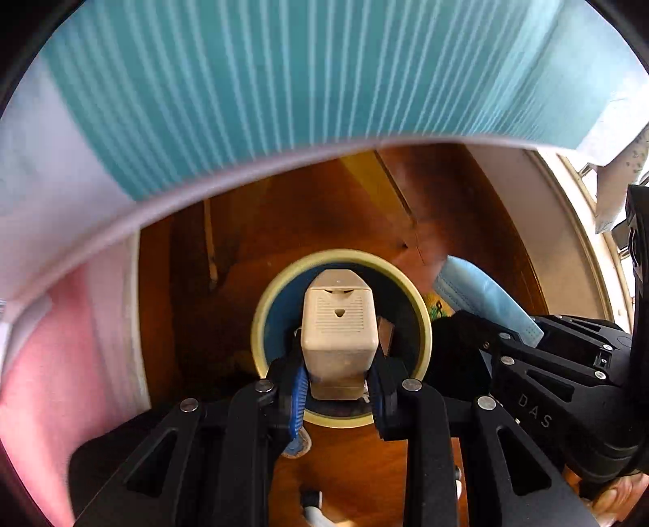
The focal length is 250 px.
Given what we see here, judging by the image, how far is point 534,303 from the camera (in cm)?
53.3

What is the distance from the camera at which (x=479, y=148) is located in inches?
23.65

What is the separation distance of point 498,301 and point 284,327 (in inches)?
12.60

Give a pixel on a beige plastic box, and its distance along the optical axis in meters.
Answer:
(339, 324), 0.075 meters

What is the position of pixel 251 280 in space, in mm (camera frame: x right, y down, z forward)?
(-197, 11, 568)

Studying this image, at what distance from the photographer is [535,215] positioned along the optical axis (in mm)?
474

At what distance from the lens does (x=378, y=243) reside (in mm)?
624

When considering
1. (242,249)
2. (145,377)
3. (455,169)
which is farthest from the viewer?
(455,169)

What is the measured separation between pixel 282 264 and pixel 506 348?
542 millimetres

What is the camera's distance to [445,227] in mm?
654

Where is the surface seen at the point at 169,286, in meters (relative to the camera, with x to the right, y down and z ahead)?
(-0.318, 0.022, 0.402)

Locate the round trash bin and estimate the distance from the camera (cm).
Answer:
[268,300], 30.9 cm

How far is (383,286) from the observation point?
37.4 cm

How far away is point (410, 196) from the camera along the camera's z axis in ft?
2.22

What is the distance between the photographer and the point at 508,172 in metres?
0.52

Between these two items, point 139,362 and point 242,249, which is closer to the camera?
point 139,362

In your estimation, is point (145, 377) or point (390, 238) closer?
point (145, 377)

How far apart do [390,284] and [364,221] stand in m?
0.33

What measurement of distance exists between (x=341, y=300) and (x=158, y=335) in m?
0.38
